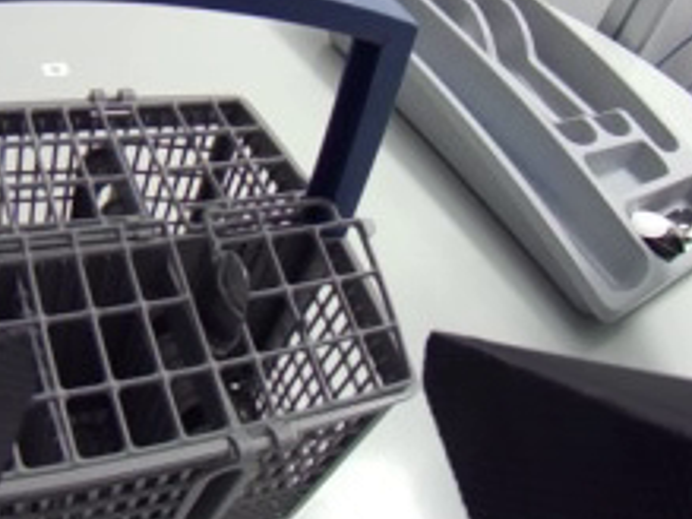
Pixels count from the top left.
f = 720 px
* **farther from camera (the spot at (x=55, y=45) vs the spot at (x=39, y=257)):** the spot at (x=55, y=45)
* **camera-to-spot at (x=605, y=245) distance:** 20.3 in
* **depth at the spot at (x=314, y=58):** 22.7 in
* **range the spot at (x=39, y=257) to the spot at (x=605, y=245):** 16.8 in
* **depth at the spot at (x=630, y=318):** 19.4 in
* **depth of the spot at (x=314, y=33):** 23.8 in
